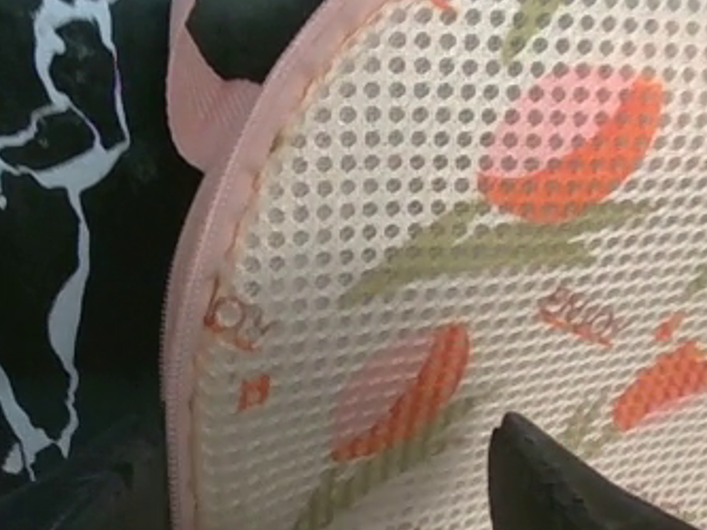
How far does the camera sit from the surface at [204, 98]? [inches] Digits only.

7.4

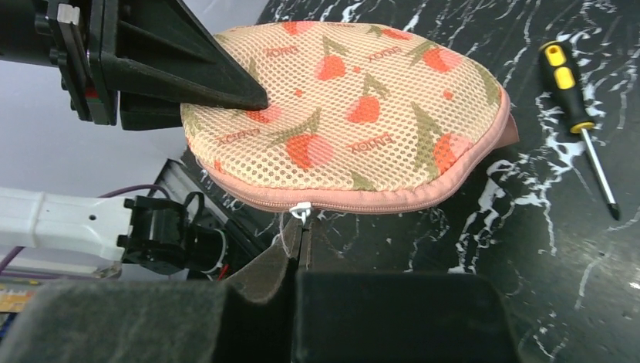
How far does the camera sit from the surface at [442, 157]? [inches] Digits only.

6.0

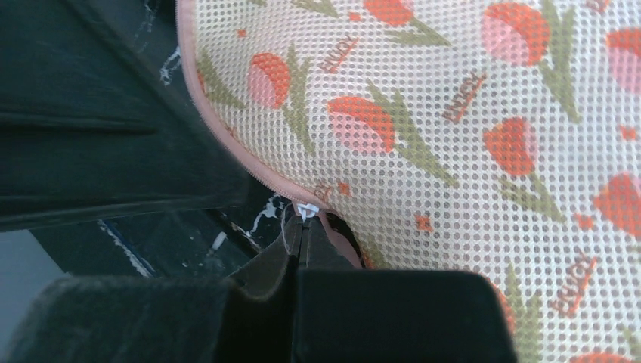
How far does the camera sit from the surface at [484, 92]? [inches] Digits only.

4.8

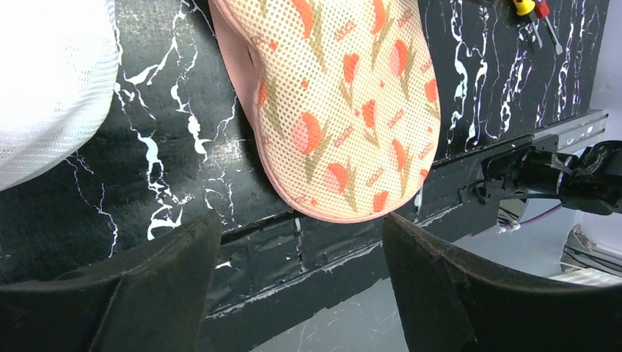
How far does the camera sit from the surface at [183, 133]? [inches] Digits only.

9.1

